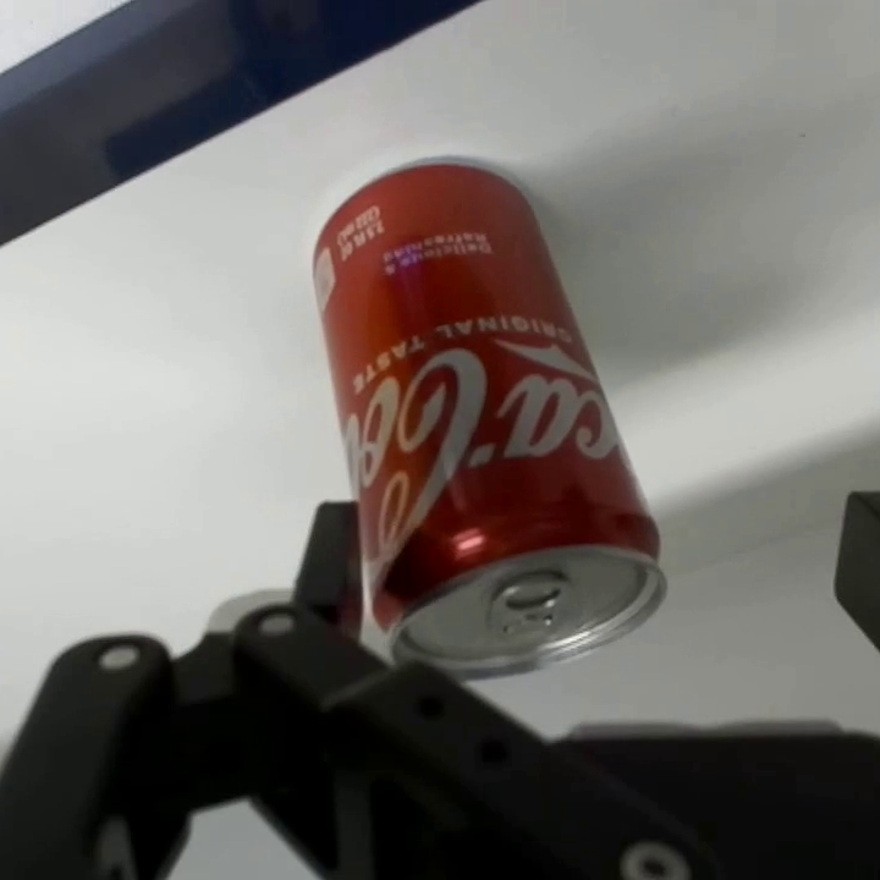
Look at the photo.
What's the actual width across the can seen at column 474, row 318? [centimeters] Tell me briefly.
The can seen at column 474, row 318 is approximately 5.6 cm in width.

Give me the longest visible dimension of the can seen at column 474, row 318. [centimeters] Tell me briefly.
Lengthwise, the can seen at column 474, row 318 comes in at around 11.4 cm.

